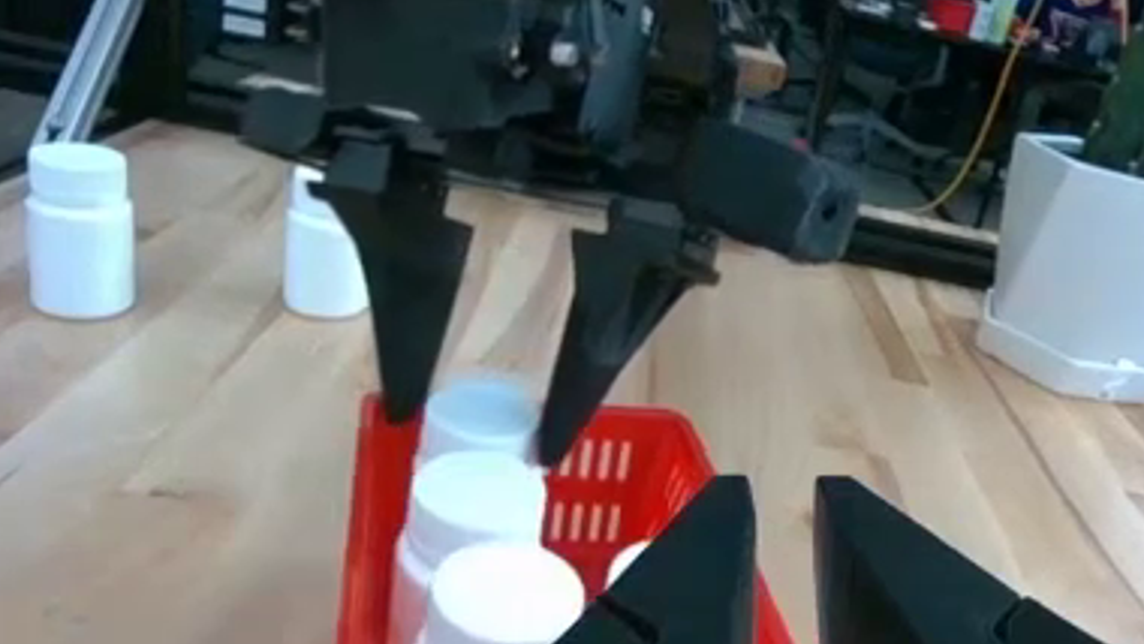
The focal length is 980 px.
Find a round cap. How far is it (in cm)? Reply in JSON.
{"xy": [480, 492], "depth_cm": 26.5}
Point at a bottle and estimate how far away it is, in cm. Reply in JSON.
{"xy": [76, 206], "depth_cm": 42.0}
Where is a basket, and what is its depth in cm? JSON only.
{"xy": [633, 470], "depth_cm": 36.0}
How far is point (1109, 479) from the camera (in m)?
0.530
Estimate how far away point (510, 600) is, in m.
0.229
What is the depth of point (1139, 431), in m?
0.595
